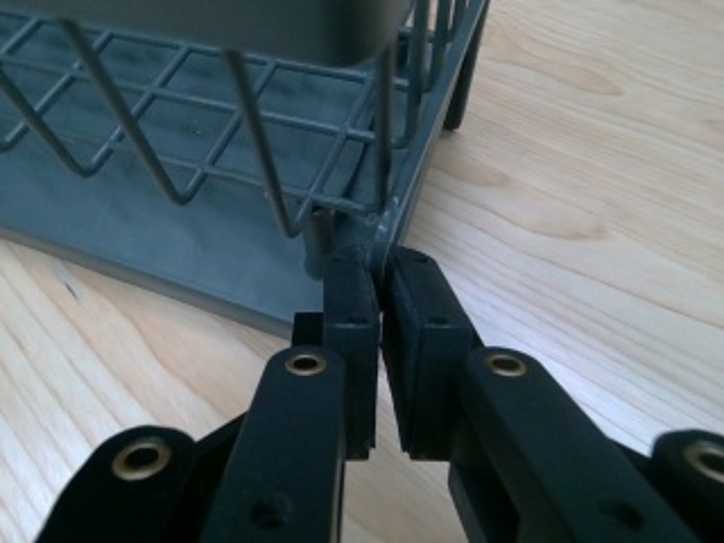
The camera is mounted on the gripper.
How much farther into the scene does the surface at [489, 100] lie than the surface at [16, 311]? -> 31mm.
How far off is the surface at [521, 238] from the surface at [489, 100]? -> 59mm.
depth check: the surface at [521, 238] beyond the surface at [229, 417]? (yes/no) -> Yes.
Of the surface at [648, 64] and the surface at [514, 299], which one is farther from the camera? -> The surface at [648, 64].
